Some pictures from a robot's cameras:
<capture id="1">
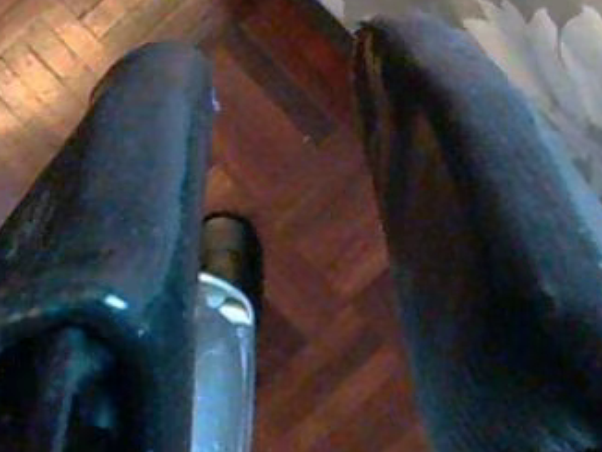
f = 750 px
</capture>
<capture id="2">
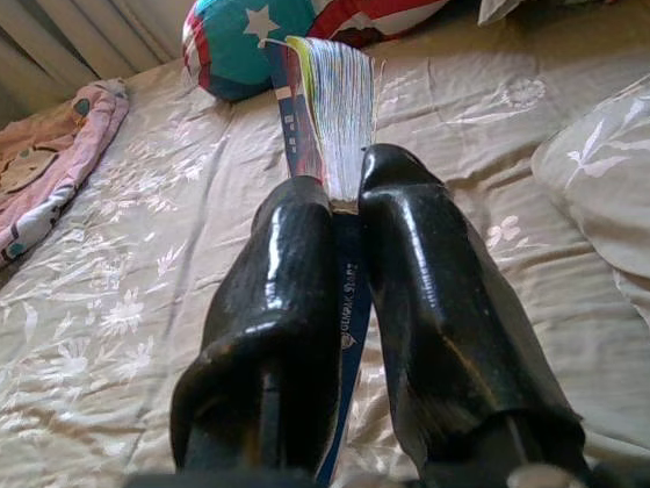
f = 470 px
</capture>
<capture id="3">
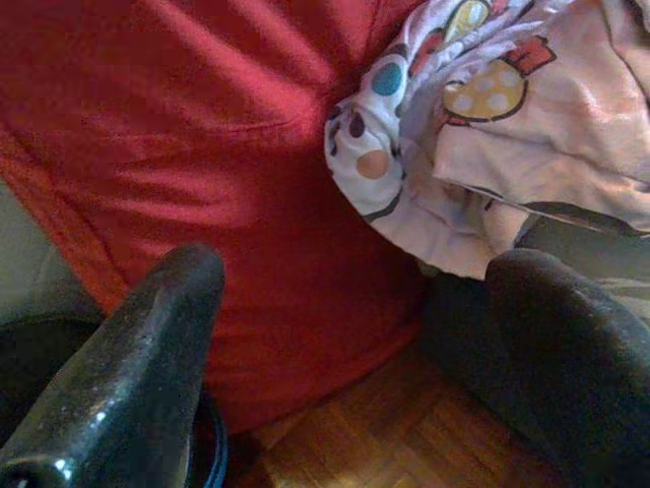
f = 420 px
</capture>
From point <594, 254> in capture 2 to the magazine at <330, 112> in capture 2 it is 17.4 in.
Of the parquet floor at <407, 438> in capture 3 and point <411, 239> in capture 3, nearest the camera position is point <411, 239> in capture 3.
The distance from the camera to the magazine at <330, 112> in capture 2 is 4.3 in.
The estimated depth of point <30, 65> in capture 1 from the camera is 24.8 in.
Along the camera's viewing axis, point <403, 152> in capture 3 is 13.9 in out.
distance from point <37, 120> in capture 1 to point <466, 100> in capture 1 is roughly 24.6 in
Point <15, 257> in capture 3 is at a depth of 15.1 in.
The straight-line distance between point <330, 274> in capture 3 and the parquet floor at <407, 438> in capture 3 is 11.6 in.
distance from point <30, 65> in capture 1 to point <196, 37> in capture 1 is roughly 5.9 in
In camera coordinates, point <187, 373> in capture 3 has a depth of 3.0 in.
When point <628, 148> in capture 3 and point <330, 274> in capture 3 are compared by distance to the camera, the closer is point <628, 148> in capture 3.
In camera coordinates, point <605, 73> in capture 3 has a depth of 10.6 in.
